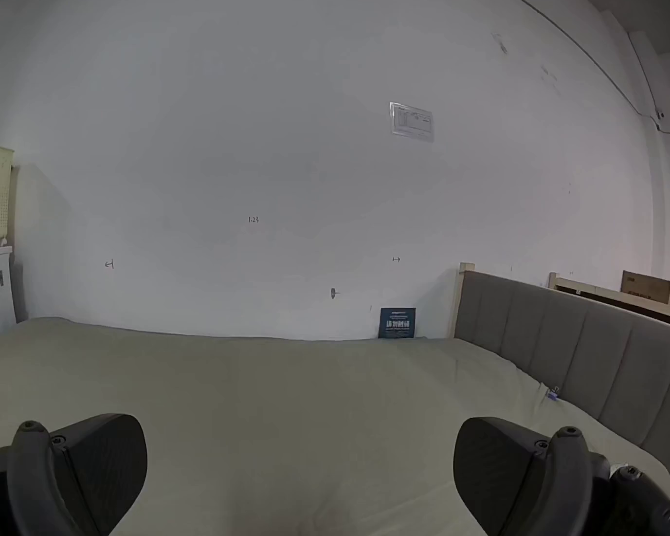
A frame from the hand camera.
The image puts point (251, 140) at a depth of 100 cm.
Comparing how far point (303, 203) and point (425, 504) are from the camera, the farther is point (303, 203).
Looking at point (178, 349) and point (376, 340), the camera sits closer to point (178, 349).
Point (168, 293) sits 99 cm from the camera.
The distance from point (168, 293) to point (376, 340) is 90 cm.
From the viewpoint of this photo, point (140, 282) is 96 cm away.
